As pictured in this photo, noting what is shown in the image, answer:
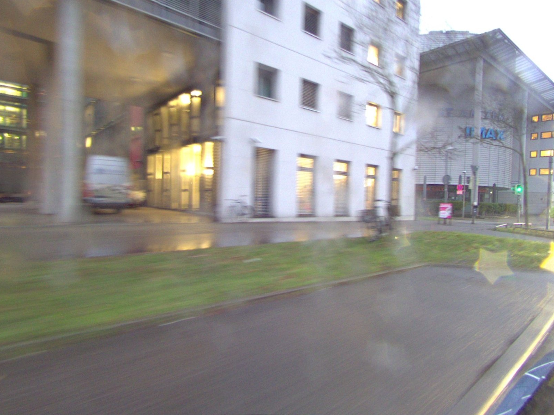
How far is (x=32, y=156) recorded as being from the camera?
761 inches

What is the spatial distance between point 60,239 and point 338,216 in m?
13.5

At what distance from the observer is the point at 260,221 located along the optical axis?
14.7 metres

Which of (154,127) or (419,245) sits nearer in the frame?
(419,245)

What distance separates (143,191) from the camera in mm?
21301

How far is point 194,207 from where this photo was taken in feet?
63.7

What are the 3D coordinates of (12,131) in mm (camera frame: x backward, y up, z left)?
(-35873, 7961, 28733)

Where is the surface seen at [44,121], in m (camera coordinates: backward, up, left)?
(-13.92, 3.48, 9.74)

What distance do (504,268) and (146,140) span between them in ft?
74.5

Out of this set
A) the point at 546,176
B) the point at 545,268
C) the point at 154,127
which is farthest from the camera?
the point at 546,176

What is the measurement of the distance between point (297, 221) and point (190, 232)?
720 cm

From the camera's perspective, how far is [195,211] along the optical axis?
1872 cm

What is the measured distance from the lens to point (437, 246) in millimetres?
9557

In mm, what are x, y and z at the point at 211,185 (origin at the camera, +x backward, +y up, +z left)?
(-17433, 1096, 3346)

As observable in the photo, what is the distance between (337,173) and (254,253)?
487 inches

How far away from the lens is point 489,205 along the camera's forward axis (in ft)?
123

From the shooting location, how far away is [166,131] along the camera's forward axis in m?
22.3

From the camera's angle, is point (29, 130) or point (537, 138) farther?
point (537, 138)

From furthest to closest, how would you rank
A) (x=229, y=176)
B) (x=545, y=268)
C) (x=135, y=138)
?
(x=135, y=138) > (x=229, y=176) > (x=545, y=268)

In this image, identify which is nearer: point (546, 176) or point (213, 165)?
point (213, 165)

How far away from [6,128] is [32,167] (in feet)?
73.6

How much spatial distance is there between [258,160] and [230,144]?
201 cm

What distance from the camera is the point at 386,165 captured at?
21.0 meters
